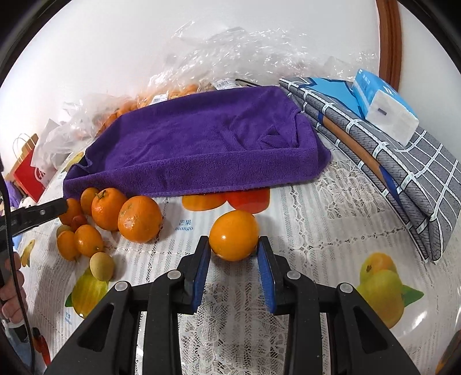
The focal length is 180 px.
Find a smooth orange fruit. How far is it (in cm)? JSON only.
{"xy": [234, 234], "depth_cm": 10.2}
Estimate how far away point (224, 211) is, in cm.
15.3
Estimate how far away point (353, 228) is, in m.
0.122
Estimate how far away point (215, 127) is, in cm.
23.9
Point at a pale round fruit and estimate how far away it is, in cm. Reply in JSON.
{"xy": [101, 263], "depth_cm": 11.0}
